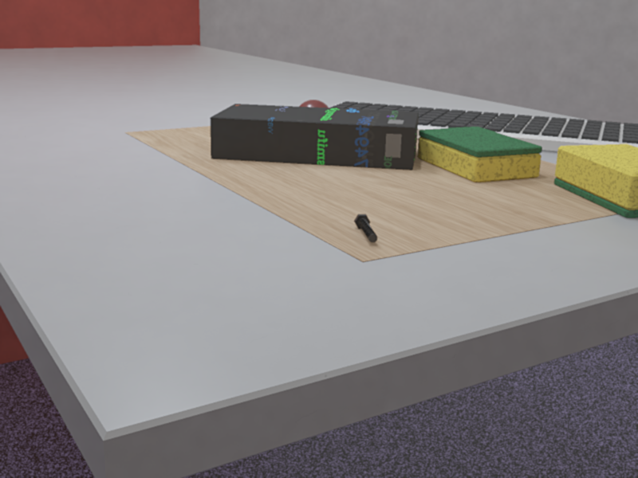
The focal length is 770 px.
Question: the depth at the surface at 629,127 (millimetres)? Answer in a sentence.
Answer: Judging by eye, the surface at 629,127 is 821 mm from the camera.

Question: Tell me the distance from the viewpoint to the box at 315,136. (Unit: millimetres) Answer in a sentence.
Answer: The box at 315,136 appears at a camera distance of 682 mm.

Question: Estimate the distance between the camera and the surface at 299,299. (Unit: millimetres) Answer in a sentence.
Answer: The estimated depth of the surface at 299,299 from the camera is 397 mm.

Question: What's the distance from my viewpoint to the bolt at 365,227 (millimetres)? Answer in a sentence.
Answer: From the viewpoint of this photo, the bolt at 365,227 is 492 mm away.

